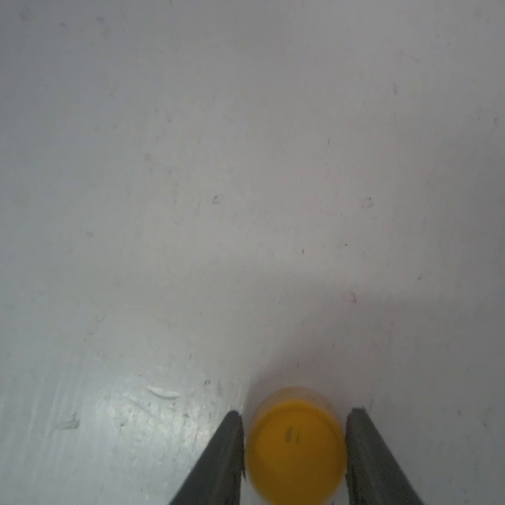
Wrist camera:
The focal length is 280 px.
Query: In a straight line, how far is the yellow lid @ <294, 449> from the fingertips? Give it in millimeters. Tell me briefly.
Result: About 8 millimeters straight-line.
